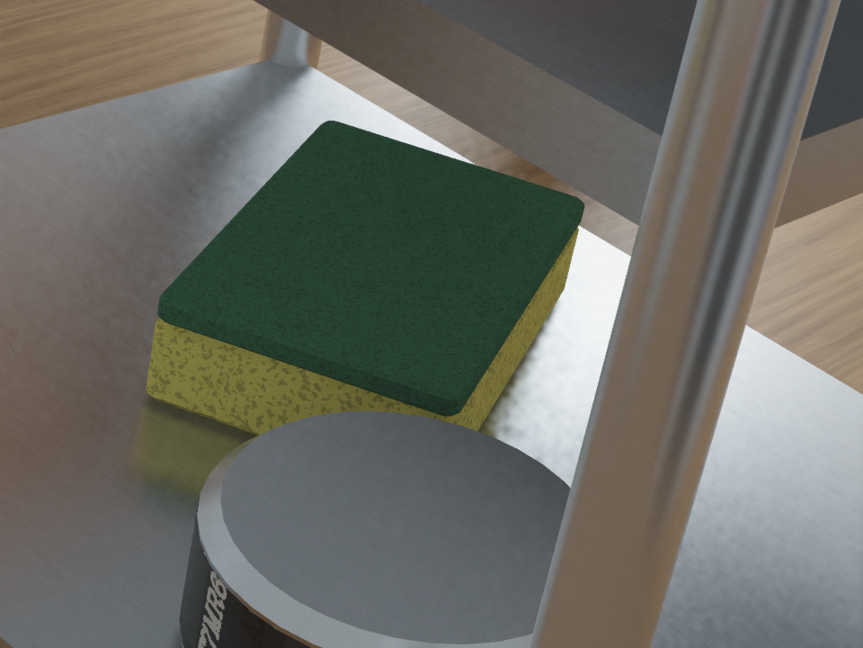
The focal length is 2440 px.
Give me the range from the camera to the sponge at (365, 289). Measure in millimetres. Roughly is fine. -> 573
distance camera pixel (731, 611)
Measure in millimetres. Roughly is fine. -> 538
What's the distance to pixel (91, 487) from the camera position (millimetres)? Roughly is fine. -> 533
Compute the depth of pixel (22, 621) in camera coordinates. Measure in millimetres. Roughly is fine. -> 490
